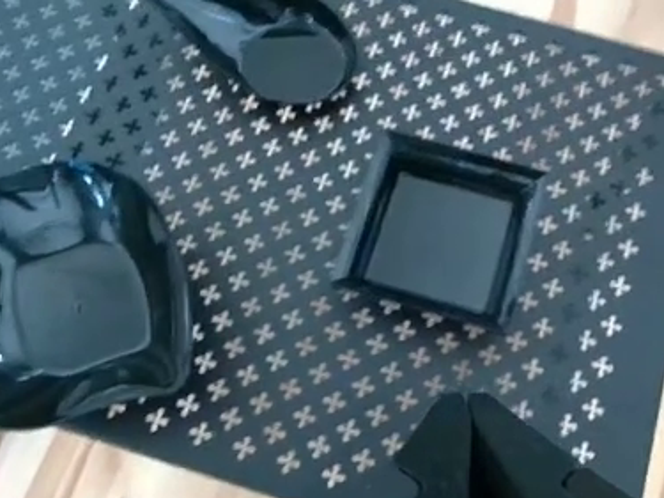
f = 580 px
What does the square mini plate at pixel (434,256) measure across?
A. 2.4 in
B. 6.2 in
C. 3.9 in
A
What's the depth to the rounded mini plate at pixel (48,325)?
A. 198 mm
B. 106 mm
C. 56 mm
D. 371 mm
A
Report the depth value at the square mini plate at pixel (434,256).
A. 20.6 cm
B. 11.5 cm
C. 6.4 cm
A
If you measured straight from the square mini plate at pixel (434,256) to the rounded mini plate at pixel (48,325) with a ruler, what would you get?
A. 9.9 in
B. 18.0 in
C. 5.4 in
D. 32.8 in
C
